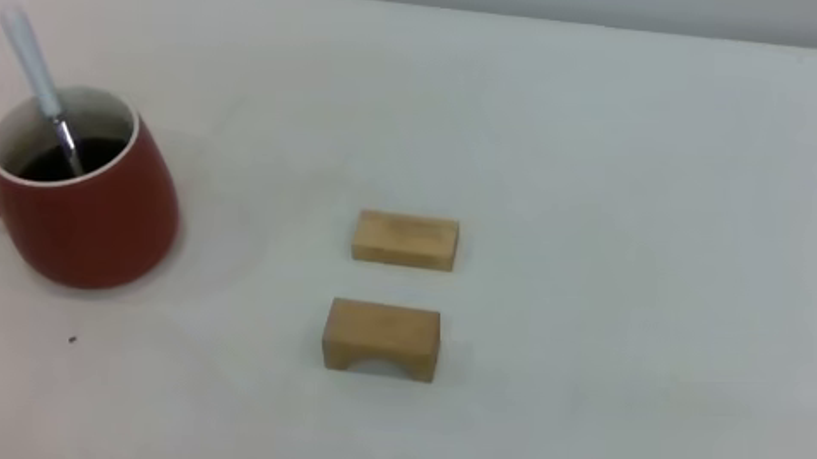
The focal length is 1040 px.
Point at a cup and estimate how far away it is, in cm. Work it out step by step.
Location: (86, 213)
Opposite edges: (22, 103), (113, 285)
Apparent span = sqrt((113 - 22)^2 + (285 - 103)^2) = 203 px
Actual span: about 10.9 cm
Depth = focal length * actual span / apparent span = 1040 * 10.9 / 203 = 55.8 cm
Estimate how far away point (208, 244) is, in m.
0.618
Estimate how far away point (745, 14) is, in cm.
74.9
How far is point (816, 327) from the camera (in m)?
0.611
